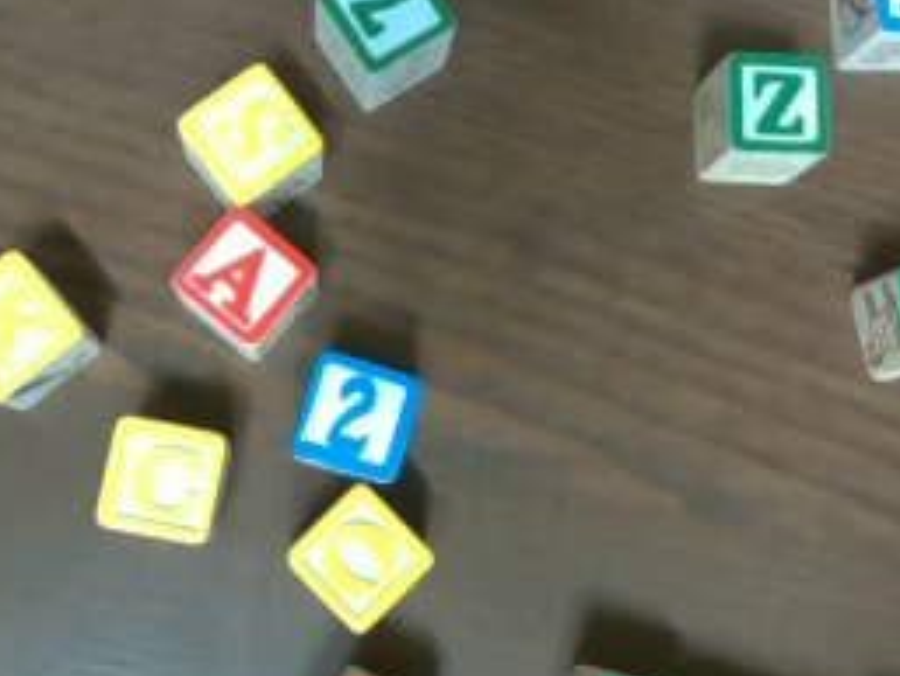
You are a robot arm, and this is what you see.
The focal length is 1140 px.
> Across the image, toward the yellow-faced block located at (362, 562), which way does the yellowish cube located at (22, 341) need to go? Left or right?
right
> With respect to the green-framed cube located at (768, 89), what is the relative position of the yellowish cube located at (22, 341) along the camera's left/right, up/down and forward/back axes? A rough figure will do.
left 206 millimetres, down 75 millimetres, back 26 millimetres
> Which way does the yellowish cube located at (22, 341) have to go in the picture to reach the yellow-faced block located at (362, 562)? Up or down?
down
